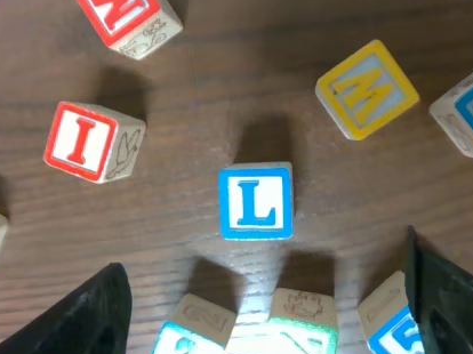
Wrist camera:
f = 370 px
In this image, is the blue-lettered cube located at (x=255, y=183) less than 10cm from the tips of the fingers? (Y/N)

Y

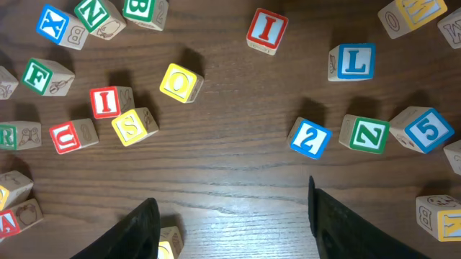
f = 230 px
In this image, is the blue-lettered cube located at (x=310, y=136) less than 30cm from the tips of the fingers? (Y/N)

Y

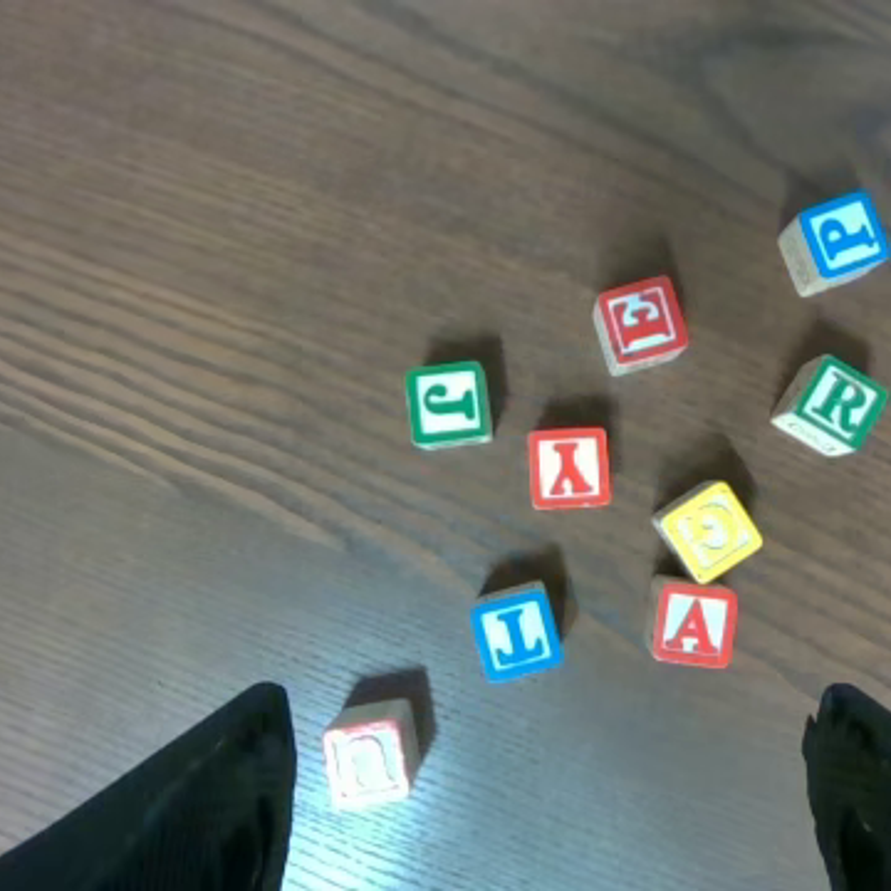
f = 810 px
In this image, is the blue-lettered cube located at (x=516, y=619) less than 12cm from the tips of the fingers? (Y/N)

N

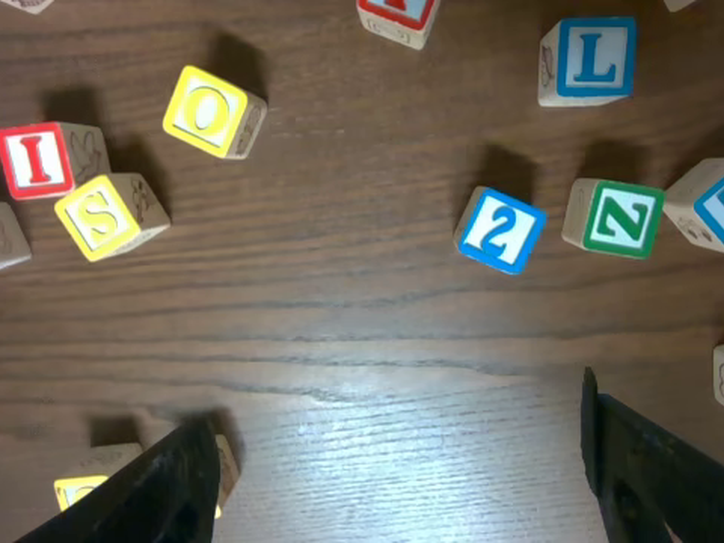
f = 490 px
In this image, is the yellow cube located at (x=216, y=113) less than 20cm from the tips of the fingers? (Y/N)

Y

